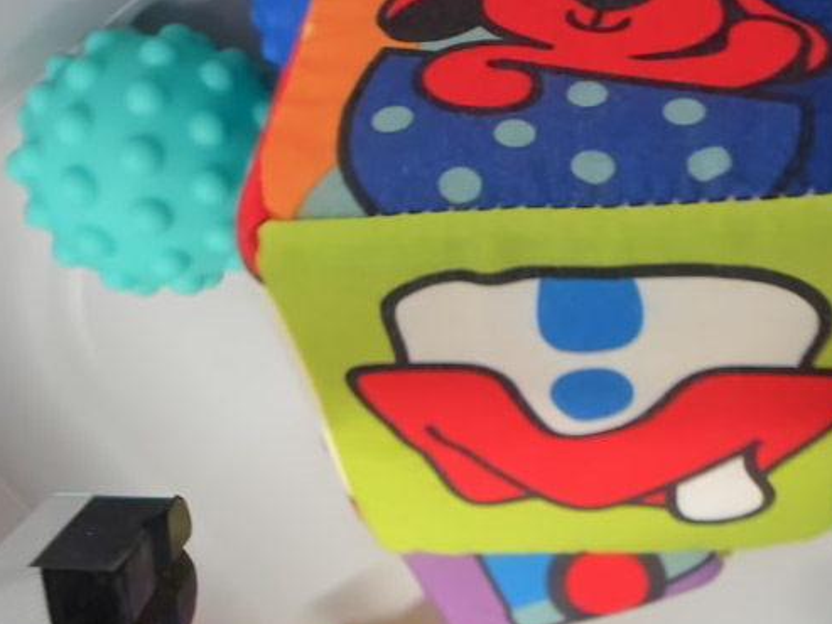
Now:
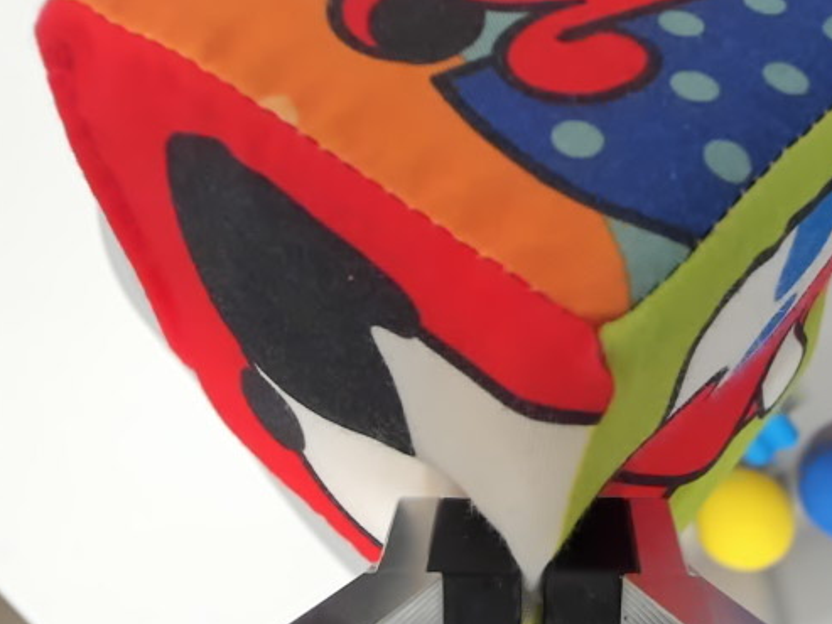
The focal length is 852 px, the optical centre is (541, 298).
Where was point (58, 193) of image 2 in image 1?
out of view
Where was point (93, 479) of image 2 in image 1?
out of view
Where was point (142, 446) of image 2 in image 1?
out of view
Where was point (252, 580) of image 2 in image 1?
out of view
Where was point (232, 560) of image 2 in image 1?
out of view
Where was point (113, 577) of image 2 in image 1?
out of view
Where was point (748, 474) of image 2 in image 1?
out of view
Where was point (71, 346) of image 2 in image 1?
out of view
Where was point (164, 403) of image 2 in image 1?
out of view
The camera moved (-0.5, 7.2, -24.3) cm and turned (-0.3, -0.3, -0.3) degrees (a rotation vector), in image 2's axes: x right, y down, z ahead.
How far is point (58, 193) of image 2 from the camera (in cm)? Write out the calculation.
In image 1: out of view, so can't triangulate
Depth by eye ≈ 51.8 cm
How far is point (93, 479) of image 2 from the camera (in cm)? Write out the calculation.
In image 1: out of view, so can't triangulate
Depth by eye ≈ 58.4 cm
